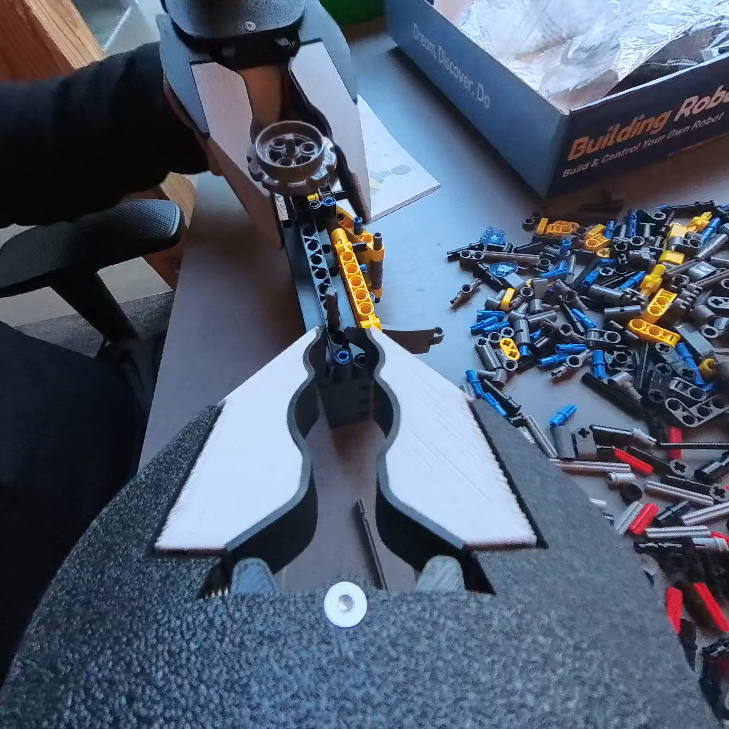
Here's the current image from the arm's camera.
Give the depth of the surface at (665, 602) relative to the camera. About 6.0in.
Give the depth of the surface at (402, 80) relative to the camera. About 15.1in.
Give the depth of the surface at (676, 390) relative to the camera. About 7.3in.
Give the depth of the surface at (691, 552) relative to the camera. About 6.1in.
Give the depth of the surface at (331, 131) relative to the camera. About 7.8in.
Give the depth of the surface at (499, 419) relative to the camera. About 3.7in.
